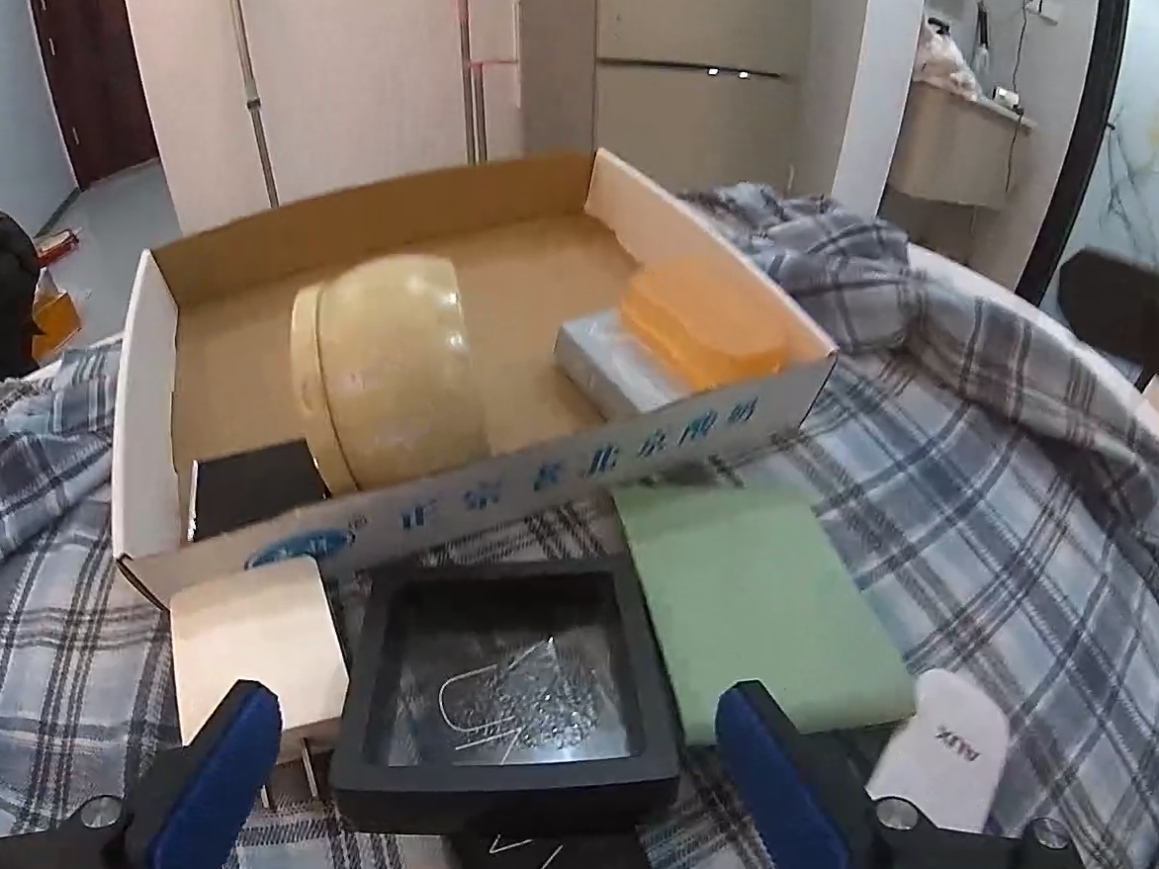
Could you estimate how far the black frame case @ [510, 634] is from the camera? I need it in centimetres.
around 14.7 centimetres
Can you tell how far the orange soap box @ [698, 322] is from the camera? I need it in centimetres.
around 19.2 centimetres
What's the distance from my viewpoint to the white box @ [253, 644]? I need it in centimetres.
around 14.1 centimetres
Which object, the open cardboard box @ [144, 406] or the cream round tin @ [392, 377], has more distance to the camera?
the open cardboard box
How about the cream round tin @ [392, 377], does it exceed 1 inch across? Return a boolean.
true
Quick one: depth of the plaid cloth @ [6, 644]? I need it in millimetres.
around 161 millimetres
